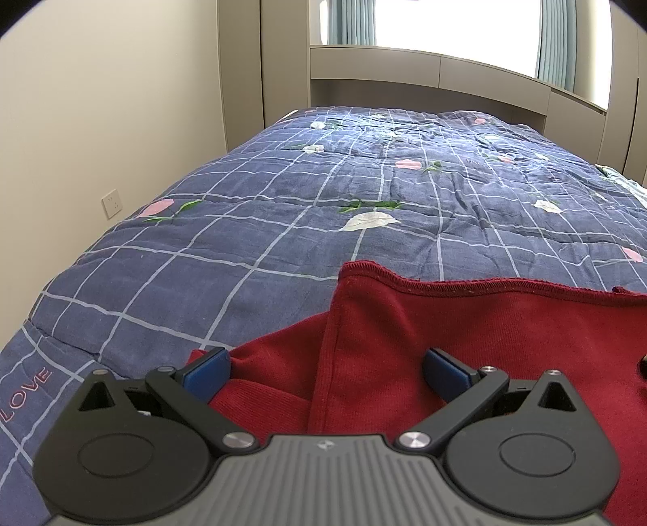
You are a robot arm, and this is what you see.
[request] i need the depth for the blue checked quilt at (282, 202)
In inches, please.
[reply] 12.0 inches
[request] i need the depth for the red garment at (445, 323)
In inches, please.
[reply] 5.8 inches
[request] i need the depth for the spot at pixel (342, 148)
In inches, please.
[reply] 19.1 inches
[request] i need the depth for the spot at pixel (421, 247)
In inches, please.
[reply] 9.4 inches
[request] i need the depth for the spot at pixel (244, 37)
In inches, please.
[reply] 48.4 inches
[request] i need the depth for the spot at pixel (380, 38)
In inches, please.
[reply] 57.8 inches
